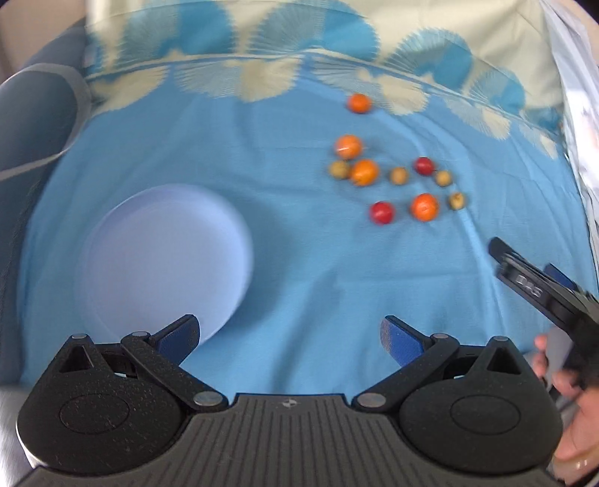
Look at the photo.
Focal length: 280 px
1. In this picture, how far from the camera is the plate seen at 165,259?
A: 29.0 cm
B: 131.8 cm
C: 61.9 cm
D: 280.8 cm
A
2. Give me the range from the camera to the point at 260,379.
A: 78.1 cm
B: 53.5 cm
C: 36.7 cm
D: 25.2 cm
D
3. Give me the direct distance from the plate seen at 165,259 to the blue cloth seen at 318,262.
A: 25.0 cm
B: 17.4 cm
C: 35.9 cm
B
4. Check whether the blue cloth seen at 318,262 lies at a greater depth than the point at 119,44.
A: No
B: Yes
A
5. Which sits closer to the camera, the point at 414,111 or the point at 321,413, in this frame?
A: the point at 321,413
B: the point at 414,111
A
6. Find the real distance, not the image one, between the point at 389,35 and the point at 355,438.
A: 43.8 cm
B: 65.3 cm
B
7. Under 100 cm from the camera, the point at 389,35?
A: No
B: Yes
B
